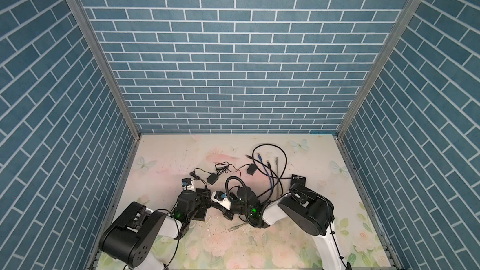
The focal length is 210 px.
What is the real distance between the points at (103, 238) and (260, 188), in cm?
69.2
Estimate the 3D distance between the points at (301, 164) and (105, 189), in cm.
95.8
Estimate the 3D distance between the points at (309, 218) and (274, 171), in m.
0.51
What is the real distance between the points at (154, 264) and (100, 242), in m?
0.20
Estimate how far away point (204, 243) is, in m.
0.85
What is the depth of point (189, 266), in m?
0.80
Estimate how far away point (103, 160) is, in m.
0.96
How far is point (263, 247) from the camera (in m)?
0.84
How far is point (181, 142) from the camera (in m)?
1.21
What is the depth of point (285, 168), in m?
1.04
